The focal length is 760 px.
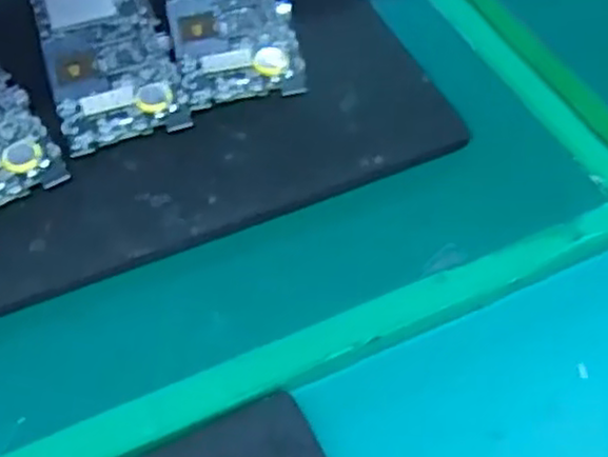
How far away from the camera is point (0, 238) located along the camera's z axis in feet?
1.270

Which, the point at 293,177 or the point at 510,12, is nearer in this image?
the point at 293,177

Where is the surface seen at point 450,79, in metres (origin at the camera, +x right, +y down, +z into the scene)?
(0.087, -0.089, 0.457)

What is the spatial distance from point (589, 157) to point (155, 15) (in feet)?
0.905

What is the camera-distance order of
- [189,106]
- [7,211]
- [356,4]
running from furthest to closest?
1. [356,4]
2. [189,106]
3. [7,211]

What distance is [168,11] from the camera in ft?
1.576

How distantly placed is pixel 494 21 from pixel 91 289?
12.16 inches

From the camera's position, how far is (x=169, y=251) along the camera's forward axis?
0.391 meters

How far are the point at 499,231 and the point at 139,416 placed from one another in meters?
0.209

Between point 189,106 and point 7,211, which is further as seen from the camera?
point 189,106

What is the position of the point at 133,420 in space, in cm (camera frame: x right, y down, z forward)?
(-7.9, 8.8, 35.0)

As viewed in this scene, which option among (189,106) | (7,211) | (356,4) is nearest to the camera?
(7,211)

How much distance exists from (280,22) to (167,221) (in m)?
0.158

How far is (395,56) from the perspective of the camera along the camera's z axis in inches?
18.34

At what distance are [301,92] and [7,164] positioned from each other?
171 mm

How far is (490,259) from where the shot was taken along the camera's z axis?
1.316 feet

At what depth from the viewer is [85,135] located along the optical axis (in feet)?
1.372

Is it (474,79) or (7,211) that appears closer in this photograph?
(7,211)

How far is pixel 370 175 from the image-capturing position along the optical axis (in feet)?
1.393

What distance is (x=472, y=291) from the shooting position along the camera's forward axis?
0.393 m

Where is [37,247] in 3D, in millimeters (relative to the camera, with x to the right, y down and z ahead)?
(-138, 10, 387)

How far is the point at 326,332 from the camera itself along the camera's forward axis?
378mm

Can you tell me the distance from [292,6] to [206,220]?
16.9cm
